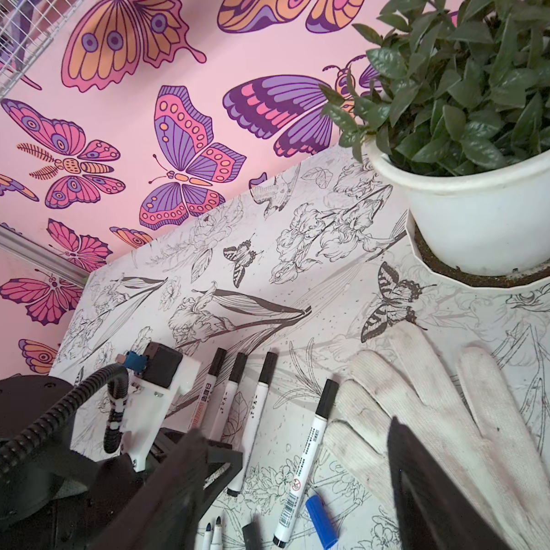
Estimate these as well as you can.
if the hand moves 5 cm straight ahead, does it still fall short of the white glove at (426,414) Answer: Yes
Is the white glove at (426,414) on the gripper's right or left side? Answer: Right
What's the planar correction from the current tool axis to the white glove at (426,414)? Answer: Right 10.8 cm, then down 12.9 cm
